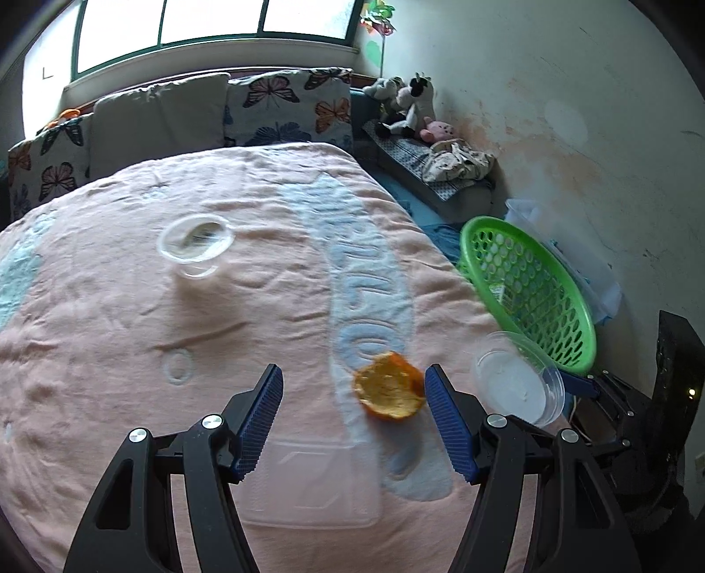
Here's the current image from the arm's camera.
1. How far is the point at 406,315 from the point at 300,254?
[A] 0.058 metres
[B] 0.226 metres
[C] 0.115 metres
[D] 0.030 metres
C
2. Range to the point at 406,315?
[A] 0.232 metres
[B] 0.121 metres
A
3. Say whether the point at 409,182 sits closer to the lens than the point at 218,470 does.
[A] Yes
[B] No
B
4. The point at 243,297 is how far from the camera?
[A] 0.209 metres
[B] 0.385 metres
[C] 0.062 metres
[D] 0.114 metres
A
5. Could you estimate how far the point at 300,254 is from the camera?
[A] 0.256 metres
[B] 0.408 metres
A
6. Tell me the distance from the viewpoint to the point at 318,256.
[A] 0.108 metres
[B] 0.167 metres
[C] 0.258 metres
C
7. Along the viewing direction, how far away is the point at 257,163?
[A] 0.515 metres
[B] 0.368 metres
B
